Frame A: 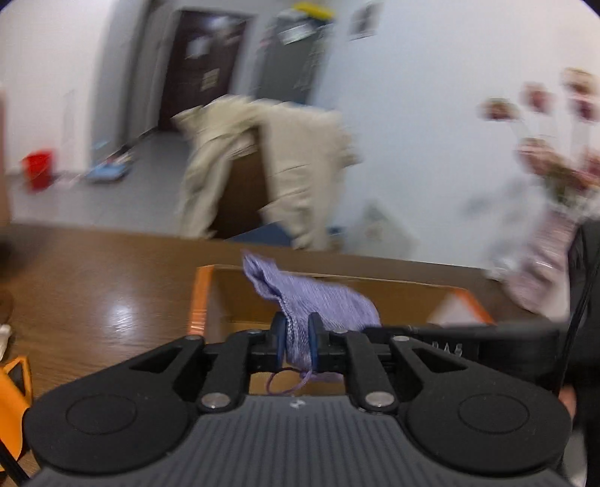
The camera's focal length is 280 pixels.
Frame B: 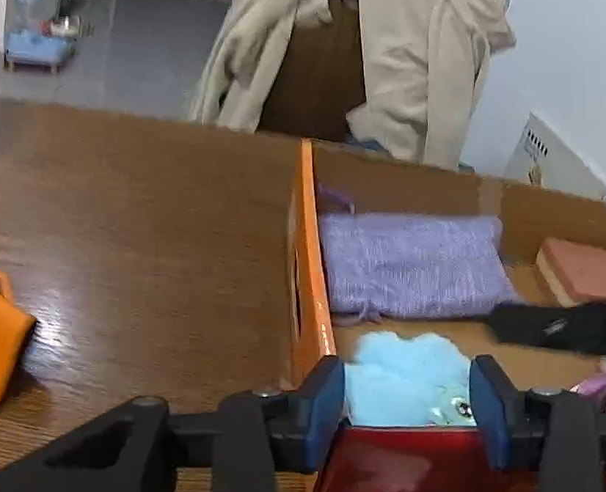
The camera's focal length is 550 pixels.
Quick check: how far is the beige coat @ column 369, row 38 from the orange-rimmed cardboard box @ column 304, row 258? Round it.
approx. 79cm
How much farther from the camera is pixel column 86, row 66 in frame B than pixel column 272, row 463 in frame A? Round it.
242cm
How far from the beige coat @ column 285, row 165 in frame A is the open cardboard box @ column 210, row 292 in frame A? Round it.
approx. 70cm
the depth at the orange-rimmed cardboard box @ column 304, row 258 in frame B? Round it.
approx. 26cm
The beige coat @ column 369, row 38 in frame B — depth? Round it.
approx. 94cm
